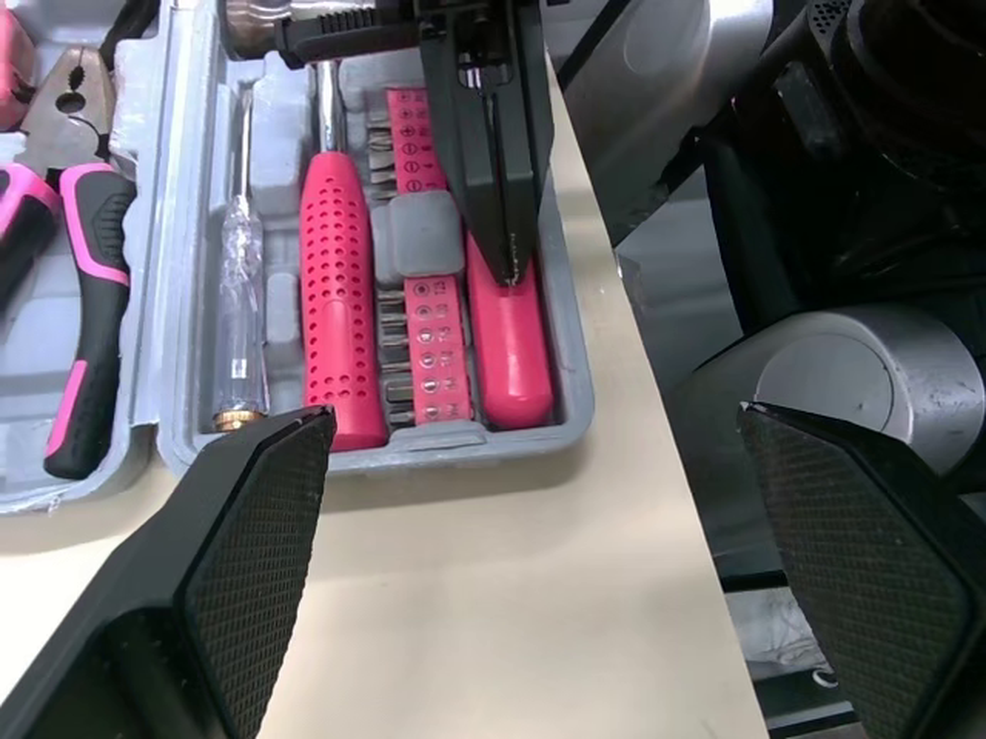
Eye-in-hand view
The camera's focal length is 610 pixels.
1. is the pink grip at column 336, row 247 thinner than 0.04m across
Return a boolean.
true
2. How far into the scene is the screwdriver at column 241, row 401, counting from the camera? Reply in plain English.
0.167m, roughly.
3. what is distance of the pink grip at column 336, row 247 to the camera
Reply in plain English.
Approximately 0.183m.
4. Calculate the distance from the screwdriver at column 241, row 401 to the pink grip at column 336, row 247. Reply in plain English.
Approximately 0.053m.
